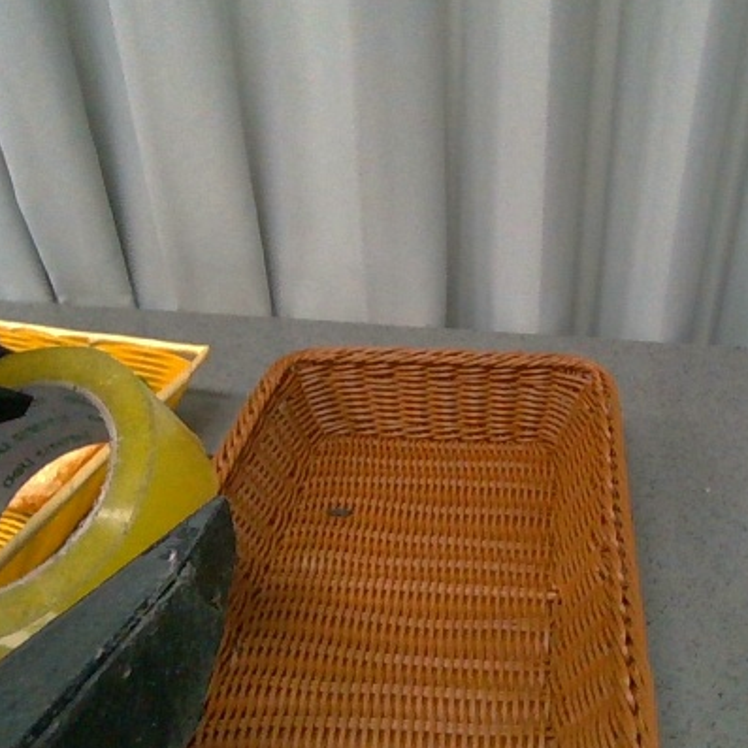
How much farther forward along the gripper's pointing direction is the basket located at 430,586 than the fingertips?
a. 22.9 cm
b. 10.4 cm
a
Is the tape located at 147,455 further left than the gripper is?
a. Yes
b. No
a
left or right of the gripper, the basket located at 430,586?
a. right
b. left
b
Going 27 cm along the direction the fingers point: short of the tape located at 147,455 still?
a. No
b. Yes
a
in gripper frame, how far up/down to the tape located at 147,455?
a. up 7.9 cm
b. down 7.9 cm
b
